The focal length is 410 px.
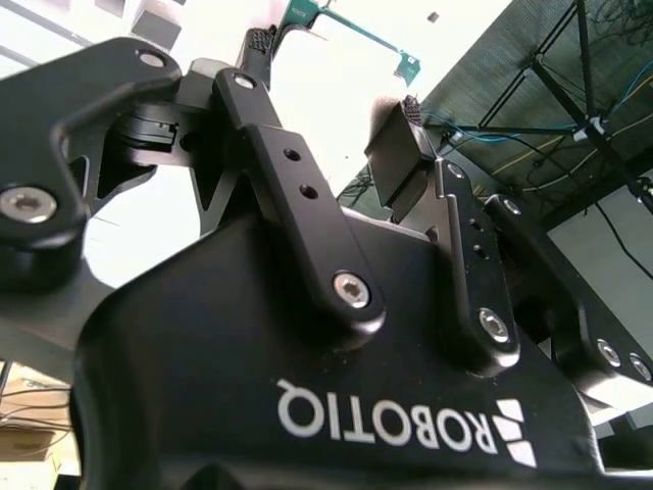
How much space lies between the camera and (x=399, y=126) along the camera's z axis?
0.495ft

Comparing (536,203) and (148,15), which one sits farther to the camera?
(536,203)

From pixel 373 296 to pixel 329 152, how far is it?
0.100m

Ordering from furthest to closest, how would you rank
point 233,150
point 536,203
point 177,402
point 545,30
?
point 536,203, point 545,30, point 233,150, point 177,402

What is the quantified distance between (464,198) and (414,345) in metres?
0.053

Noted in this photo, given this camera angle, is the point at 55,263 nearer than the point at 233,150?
Yes

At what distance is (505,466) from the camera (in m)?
0.069

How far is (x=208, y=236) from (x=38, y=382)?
121.3cm

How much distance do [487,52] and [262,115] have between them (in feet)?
4.044

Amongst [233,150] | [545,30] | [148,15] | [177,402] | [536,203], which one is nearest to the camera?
[177,402]

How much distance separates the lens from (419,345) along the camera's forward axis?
7.9 cm

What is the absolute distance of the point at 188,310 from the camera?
0.065 meters

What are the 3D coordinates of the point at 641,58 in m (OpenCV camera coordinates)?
(0.927, -0.540, 1.167)

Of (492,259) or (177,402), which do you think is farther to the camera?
(492,259)

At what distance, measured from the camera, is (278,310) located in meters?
0.072

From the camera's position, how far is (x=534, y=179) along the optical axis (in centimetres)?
148.2

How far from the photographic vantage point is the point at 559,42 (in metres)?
1.103

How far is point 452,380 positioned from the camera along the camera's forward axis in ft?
0.252

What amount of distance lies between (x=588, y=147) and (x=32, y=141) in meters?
1.651

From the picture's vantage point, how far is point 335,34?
141 millimetres

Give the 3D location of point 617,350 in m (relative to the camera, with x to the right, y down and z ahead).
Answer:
(0.070, 0.025, 0.095)

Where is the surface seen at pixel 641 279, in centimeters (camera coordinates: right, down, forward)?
(84.5, 9.5, 106.3)
